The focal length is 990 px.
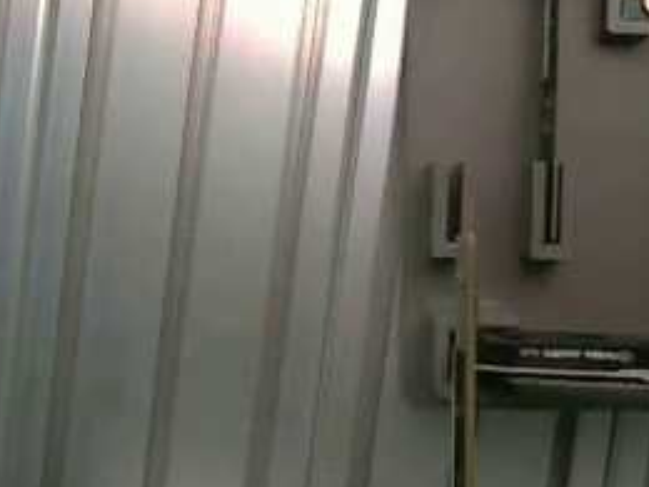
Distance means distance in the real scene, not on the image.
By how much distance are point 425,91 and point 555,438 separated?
0.145 meters

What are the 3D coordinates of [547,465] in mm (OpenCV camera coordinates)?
(89, 89, 382)

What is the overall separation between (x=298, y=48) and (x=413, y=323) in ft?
0.375

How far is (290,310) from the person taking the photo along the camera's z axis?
0.383m

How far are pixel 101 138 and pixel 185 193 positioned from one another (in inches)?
1.51

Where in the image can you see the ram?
(468,423)

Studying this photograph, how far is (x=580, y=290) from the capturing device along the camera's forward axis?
1.222 ft

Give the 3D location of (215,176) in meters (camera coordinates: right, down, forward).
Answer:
(-0.041, -0.025, 0.385)

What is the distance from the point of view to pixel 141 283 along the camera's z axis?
385 millimetres

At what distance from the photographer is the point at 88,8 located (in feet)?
1.269

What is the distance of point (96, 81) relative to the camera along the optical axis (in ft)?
1.268

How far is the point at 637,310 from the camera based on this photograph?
0.373m

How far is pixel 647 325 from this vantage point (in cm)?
37.2

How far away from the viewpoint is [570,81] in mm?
374

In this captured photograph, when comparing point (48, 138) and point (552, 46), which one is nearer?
point (552, 46)

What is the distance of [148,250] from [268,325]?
54 millimetres
